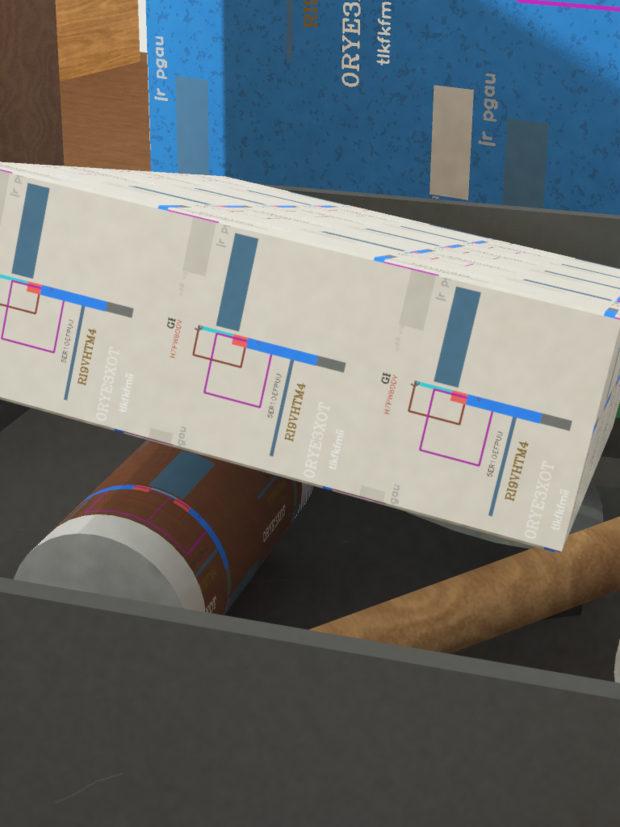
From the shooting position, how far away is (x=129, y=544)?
50.4 cm

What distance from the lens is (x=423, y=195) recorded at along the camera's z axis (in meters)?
1.013

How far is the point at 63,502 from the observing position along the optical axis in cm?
67.9

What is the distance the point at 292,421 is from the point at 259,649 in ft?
0.183

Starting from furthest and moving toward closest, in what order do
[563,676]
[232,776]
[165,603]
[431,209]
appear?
1. [431,209]
2. [165,603]
3. [232,776]
4. [563,676]

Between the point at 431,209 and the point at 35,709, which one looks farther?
the point at 431,209

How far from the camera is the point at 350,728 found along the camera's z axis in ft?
1.151

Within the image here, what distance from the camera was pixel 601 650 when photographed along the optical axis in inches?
22.34

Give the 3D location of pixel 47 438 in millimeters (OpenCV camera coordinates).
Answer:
(-128, 12, 744)

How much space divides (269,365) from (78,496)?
1.100 ft

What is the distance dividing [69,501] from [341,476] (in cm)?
33.5

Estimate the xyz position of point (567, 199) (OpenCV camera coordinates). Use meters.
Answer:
(0.162, -0.135, 0.959)

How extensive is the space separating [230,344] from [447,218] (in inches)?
14.17

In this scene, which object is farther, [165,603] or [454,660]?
[165,603]

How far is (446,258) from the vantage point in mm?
405

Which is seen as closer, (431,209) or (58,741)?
(58,741)

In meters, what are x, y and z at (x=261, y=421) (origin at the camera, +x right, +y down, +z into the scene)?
(-0.012, 0.002, 0.370)

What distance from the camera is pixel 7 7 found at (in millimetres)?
938

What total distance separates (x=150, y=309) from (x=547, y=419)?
3.94 inches

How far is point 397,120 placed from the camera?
1.005 meters

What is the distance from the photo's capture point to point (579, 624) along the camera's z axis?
585 millimetres

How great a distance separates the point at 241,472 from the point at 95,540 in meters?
0.084

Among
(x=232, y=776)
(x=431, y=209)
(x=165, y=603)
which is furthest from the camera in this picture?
(x=431, y=209)
